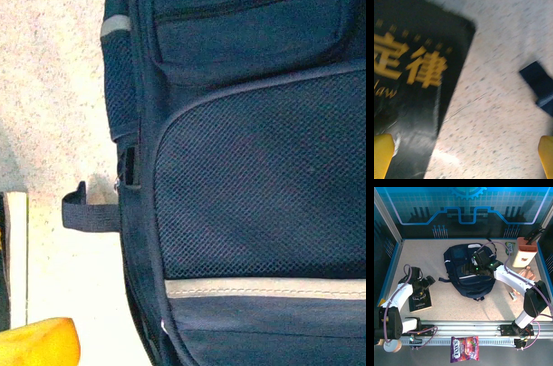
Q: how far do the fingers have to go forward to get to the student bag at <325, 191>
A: Roughly 3.4 inches.
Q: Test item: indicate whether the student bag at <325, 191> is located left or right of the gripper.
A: For the student bag at <325, 191>, it's right.
